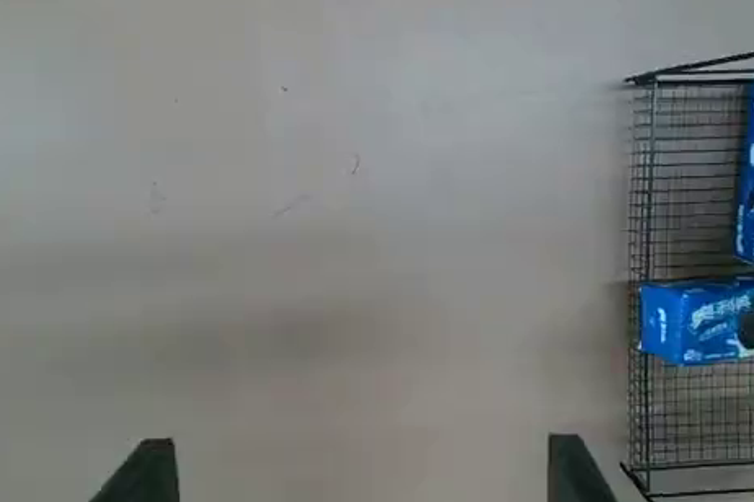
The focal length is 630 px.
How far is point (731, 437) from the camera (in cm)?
64.3
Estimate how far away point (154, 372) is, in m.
0.628
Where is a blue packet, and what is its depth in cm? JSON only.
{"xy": [697, 321], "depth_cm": 51.7}
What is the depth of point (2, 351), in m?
0.623
